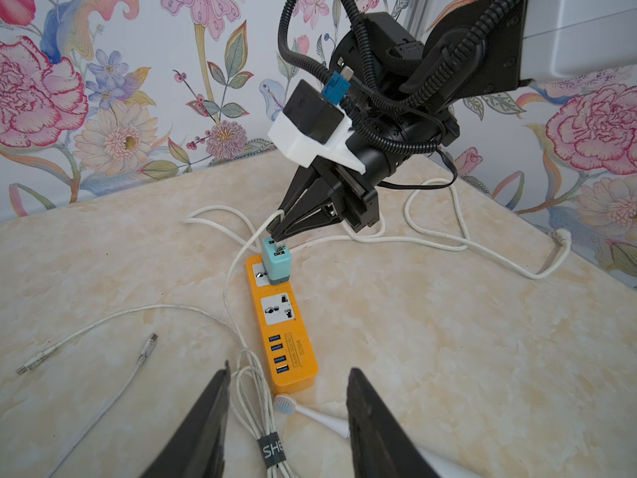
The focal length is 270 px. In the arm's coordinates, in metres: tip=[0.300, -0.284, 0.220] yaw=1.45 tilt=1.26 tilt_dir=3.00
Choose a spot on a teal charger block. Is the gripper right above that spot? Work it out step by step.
Teal charger block: at (276, 259)
Spot straight below the gripper: (272, 467)
Error right in the image ≈ -0.005 m
Error up in the image ≈ 0.170 m
Image right, in the arm's axes = (cos(yaw), sin(yaw)) = (cos(1.45), sin(1.45)) = (0.121, 0.993)
Image up, in the arm's axes = (-sin(yaw), cos(yaw)) = (-0.993, 0.121)
Move = error right × image right + error up × image up = -0.005 × (0.121, 0.993) + 0.170 × (-0.993, 0.121) = (-0.169, 0.016) m
Goal = tip + move = (0.300, -0.284) + (-0.169, 0.016) = (0.131, -0.268) m
Length of the move = √((-0.169)² + 0.016²) = 0.170 m
Lined up (within 0.02 m)? 0.170 ≥ 0.02, so no
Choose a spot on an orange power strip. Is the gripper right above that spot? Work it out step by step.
Orange power strip: at (292, 364)
Spot straight below the gripper: (272, 467)
Error right in the image ≈ 0.015 m
Error up in the image ≈ 0.074 m
Image right, in the arm's axes = (cos(yaw), sin(yaw)) = (cos(1.45), sin(1.45)) = (0.121, 0.993)
Image up, in the arm's axes = (-sin(yaw), cos(yaw)) = (-0.993, 0.121)
Move = error right × image right + error up × image up = 0.015 × (0.121, 0.993) + 0.074 × (-0.993, 0.121) = (-0.072, 0.024) m
Goal = tip + move = (0.300, -0.284) + (-0.072, 0.024) = (0.228, -0.260) m
Length of the move = √((-0.072)² + 0.024²) = 0.076 m
Lined up (within 0.02 m)? 0.076 ≥ 0.02, so no
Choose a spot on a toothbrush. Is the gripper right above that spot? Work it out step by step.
Toothbrush: at (284, 407)
Spot straight below the gripper: (272, 467)
Error right in the image ≈ 0.010 m
Error up in the image ≈ 0.044 m
Image right, in the arm's axes = (cos(yaw), sin(yaw)) = (cos(1.45), sin(1.45)) = (0.121, 0.993)
Image up, in the arm's axes = (-sin(yaw), cos(yaw)) = (-0.993, 0.121)
Move = error right × image right + error up × image up = 0.010 × (0.121, 0.993) + 0.044 × (-0.993, 0.121) = (-0.042, 0.015) m
Goal = tip + move = (0.300, -0.284) + (-0.042, 0.015) = (0.258, -0.269) m
Length of the move = √((-0.042)² + 0.015²) = 0.045 m
Lined up (within 0.02 m)? 0.045 ≥ 0.02, so no
